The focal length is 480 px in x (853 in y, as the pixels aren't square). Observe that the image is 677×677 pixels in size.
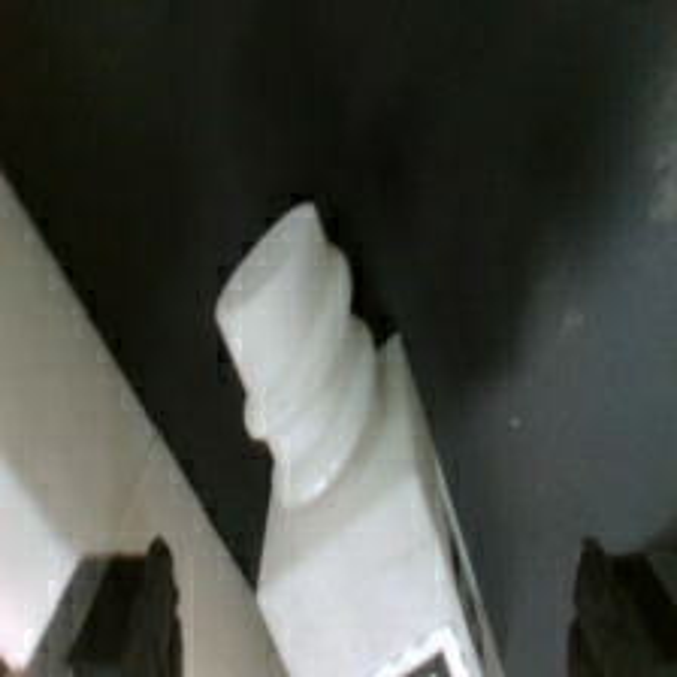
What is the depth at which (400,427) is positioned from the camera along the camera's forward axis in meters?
0.080

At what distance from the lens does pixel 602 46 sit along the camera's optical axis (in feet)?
0.284

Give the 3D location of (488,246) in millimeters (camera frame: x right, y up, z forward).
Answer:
(29, 10, 95)

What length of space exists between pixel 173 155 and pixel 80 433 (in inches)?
1.34

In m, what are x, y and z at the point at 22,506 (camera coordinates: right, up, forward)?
(-0.051, -0.016, 0.077)

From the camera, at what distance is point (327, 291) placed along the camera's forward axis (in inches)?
3.07

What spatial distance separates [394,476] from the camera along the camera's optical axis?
2.94 inches

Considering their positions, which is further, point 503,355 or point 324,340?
point 503,355

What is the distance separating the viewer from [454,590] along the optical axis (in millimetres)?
79

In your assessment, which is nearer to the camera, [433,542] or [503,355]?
[433,542]

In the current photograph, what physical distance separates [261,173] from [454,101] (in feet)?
0.123

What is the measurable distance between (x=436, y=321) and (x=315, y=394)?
0.110 feet

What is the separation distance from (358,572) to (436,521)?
0.045ft

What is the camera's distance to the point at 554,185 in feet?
0.303

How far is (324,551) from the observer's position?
77 millimetres

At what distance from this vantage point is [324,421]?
0.078 meters

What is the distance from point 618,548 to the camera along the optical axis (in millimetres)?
112

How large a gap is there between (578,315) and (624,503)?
30 mm

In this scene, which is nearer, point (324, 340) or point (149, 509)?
point (324, 340)

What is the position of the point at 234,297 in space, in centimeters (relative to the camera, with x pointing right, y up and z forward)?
(-1.8, 0.3, 7.9)
